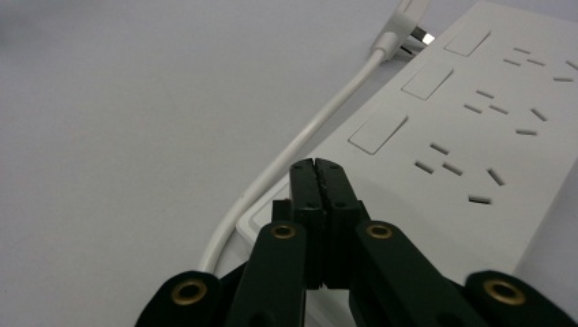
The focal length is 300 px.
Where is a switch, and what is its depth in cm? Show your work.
Location: (378, 132)
Edges: (368, 119), (388, 138)
Span in pixels = sqrt((388 - 368)^2 + (138 - 119)^2) = 28 px
Actual span ≈ 1.3 cm
Depth = focal length * actual span / span in pixels = 300 * 1.3 / 28 = 13.9 cm
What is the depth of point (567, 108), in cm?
13.2
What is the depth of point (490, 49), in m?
0.161
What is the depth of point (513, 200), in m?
0.110
